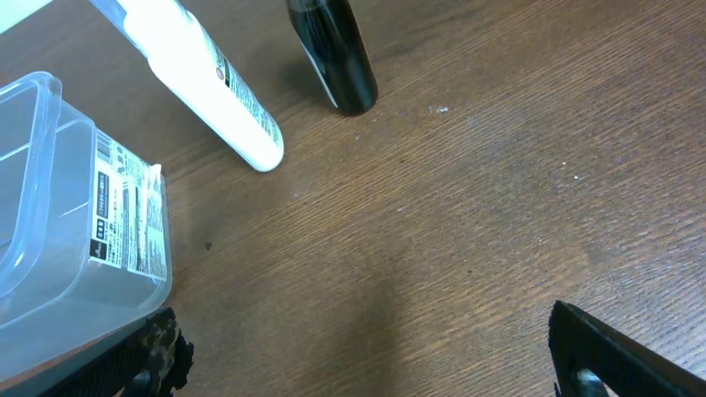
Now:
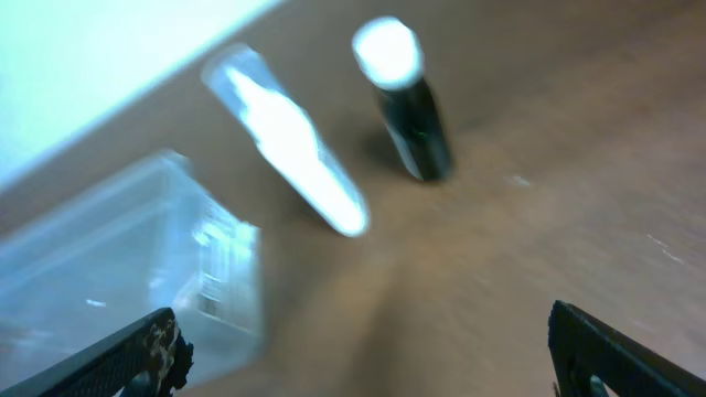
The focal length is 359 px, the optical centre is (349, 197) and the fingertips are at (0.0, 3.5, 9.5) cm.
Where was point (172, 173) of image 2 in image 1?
[39, 94]
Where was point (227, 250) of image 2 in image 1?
[121, 189]
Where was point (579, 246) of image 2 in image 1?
[498, 173]
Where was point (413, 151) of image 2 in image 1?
[329, 74]
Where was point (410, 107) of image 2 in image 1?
[321, 13]
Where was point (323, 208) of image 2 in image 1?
[231, 139]
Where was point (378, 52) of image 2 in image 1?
out of view
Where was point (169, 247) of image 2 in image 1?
[45, 186]
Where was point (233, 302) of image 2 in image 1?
[134, 247]
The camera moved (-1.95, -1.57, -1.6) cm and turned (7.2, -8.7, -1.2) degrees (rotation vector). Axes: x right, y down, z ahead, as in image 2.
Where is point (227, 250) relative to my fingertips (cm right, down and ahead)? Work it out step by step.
In image 1: (121, 189)
Lens distortion: small
Corrected for the turn = (121, 189) rotated by (-7.2, 8.7, 1.2) degrees = (190, 229)
Disparity in x = 190 - 227 = -37 px
Pixels from centre = 190 - 349 = -159 px
Depth = (focal length · move right - pixels from centre · move ahead) / disparity = (359 · (-1.95) - (-159) · (-1.6)) / (-37) = (-700.05 - 254.4) / (-37) = -954.45 / (-37) = 25.8 cm
Right of the camera = (x - centre x) · depth / focal length = (227 - 349) · 25.8 / 359 = -8.8 cm
Down from the camera = (y - centre y) · depth / focal length = (250 - 197) · 25.8 / 359 = 3.8 cm
From the fingertips = (right, down, depth) - fingertips = (-8.8, 3.8, 25.8) - (0.0, 3.5, 9.5) = (-8.8, 0.3, 16.3) cm
Would closing now pinch that exact spot? no
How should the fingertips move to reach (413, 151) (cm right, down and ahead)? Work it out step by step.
In image 1: (329, 74)
Lens distortion: small
Corrected for the turn = (329, 74) rotated by (-7.2, 8.7, 1.2) degrees = (386, 122)
Disparity in y = 122 - 151 = -29 px
Pixels from centre = 122 - 197 = -75 px
Depth = (focal length · move down - pixels from centre · move ahead) / disparity = (359 · (-1.57) - (-75) · (-1.6)) / (-29) = (-563.63 - 120) / (-29) = -683.63 / (-29) = 23.6 cm
Right of the camera = (x - centre x) · depth / focal length = (413 - 349) · 23.6 / 359 = 4.2 cm
Down from the camera = (y - centre y) · depth / focal length = (151 - 197) · 23.6 / 359 = -3.0 cm
From the fingertips = (right, down, depth) - fingertips = (4.2, -3.0, 23.6) - (0.0, 3.5, 9.5) = (4.2, -6.5, 14.1) cm
Would closing now pinch that exact spot? no
